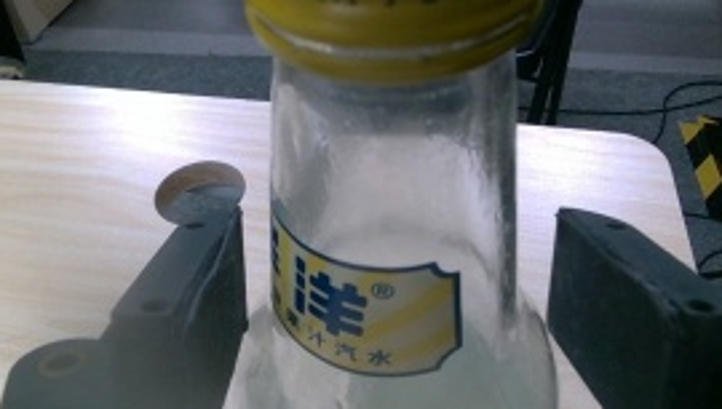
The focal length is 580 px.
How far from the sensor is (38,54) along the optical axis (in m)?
1.73

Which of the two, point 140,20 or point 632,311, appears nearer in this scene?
point 632,311

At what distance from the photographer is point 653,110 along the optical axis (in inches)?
59.35

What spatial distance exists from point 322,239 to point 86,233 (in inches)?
10.58

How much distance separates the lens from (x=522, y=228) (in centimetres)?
29.4

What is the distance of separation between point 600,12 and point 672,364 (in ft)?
6.31

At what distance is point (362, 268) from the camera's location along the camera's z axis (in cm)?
7.1

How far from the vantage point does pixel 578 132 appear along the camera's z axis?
344mm

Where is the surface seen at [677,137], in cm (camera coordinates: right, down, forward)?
(77.2, -16.3, 143.4)

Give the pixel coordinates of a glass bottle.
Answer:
[397,295]

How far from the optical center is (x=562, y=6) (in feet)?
2.87

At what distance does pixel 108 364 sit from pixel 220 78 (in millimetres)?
1616

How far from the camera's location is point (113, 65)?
1665 millimetres

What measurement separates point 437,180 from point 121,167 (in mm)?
308

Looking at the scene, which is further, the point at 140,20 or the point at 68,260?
the point at 140,20

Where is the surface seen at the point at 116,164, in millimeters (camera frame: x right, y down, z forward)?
(-144, -24, 338)

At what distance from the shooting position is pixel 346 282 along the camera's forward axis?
72 mm

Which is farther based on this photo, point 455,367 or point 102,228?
point 102,228
